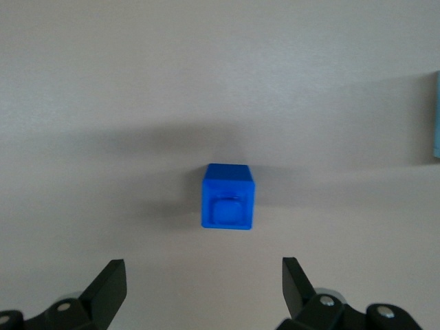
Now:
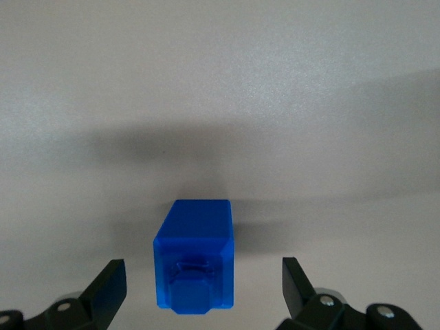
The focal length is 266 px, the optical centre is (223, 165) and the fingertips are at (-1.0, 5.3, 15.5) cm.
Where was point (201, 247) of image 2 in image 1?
[233, 186]
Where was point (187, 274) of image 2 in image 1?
[224, 201]
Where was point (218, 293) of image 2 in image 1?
[242, 217]
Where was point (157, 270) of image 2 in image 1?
[204, 200]
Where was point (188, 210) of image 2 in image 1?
[221, 167]
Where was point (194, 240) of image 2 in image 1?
[229, 182]
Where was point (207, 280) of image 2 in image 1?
[239, 203]
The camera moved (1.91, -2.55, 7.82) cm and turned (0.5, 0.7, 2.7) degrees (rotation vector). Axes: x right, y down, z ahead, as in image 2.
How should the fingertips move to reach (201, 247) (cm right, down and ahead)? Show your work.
Same point in image 1: (233, 186)
Lens distortion: small
With the camera's turn undone = (233, 186) rotated by (-0.5, -0.7, -2.7) degrees = (231, 188)
Disparity in y = 188 - 247 = -59 px
Pixels from centre = 188 - 165 = 23 px
Depth = (focal length * move down - pixels from centre * move ahead) / disparity = (266 * (-2.55) - 23 * 7.82) / (-59) = (-678.3 - 179.86) / (-59) = -858.16 / (-59) = 14.5 cm
Right of the camera = (x - centre x) * depth / focal length = (201 - 223) * 14.5 / 266 = -1.2 cm
Down from the camera = (y - centre y) * depth / focal length = (247 - 165) * 14.5 / 266 = 4.5 cm
From the fingertips = (right, down, depth) - fingertips = (-1.2, 4.5, 14.5) - (-1.0, 5.3, 15.5) = (-0.2, -0.8, -1.0) cm
Between the fingers? yes
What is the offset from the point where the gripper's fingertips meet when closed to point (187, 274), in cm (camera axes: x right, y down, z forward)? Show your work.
Same point in image 1: (224, 201)
Lens distortion: small
With the camera's turn undone = (224, 201) rotated by (-0.5, -0.7, -2.7) degrees = (223, 203)
Disparity in y = 203 - 274 = -71 px
Pixels from centre = 203 - 165 = 38 px
Depth = (focal length * move down - pixels from centre * move ahead) / disparity = (266 * (-2.55) - 38 * 7.82) / (-71) = (-678.3 - 297.16) / (-71) = -975.46 / (-71) = 13.7 cm
Right of the camera = (x - centre x) * depth / focal length = (187 - 223) * 13.7 / 266 = -1.9 cm
Down from the camera = (y - centre y) * depth / focal length = (274 - 165) * 13.7 / 266 = 5.6 cm
From the fingertips = (right, down, depth) - fingertips = (-1.9, 5.6, 13.7) - (-1.0, 5.3, 15.5) = (-0.9, 0.3, -1.8) cm
Between the fingers? yes
